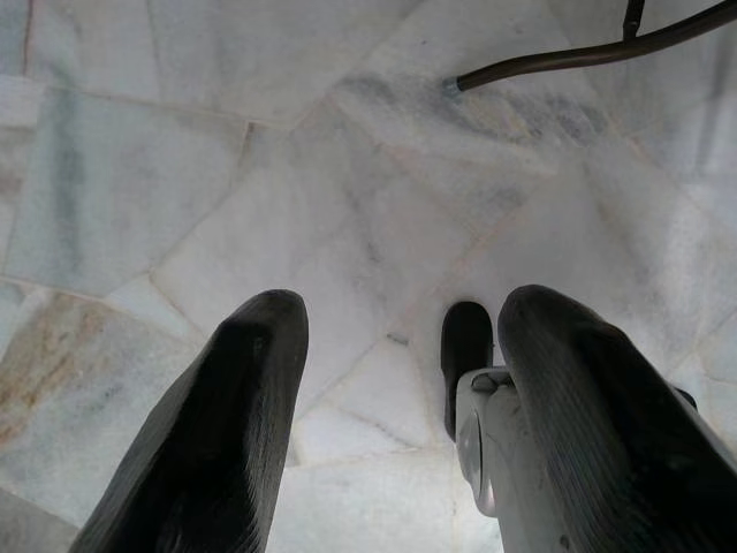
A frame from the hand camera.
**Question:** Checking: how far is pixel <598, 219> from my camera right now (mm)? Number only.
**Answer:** 676

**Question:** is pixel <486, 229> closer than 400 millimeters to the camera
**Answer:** no

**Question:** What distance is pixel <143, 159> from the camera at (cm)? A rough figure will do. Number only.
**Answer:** 73

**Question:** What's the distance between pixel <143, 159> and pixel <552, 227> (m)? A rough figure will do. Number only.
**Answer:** 0.63

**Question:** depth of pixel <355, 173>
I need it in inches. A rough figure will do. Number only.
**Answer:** 28

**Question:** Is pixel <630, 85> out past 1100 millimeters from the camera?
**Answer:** no

